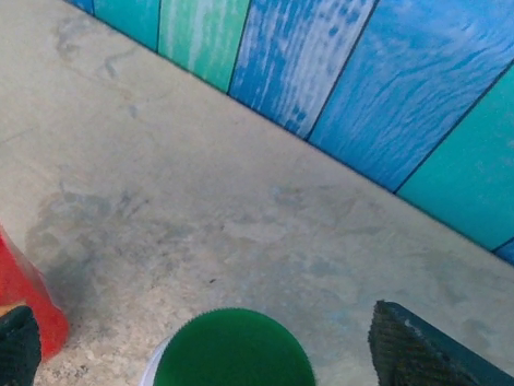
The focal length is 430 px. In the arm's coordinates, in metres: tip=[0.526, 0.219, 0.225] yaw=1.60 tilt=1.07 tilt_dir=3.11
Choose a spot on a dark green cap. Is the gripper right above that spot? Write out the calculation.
Dark green cap: pixel (232, 381)
Where the gripper would land: (200, 339)
Gap right in the picture ~ 0.008 m
Gap up in the picture ~ -0.009 m
Picture right, in the arm's axes = (cos(yaw), sin(yaw)) = (cos(1.60), sin(1.60)) = (-0.029, 1.000)
Picture up, in the arm's axes = (-sin(yaw), cos(yaw)) = (-1.000, -0.029)
Move = gap right * picture right + gap up * picture up = 0.008 * (-0.029, 1.000) + (-0.009) * (-1.000, -0.029) = (0.009, 0.008) m
New position = tip + move = (0.526, 0.219) + (0.009, 0.008) = (0.535, 0.227) m
Length of the move = sqrt(0.009**2 + 0.008**2) = 0.012 m
Lined up (within 0.02 m)? 0.012 < 0.02, so yes
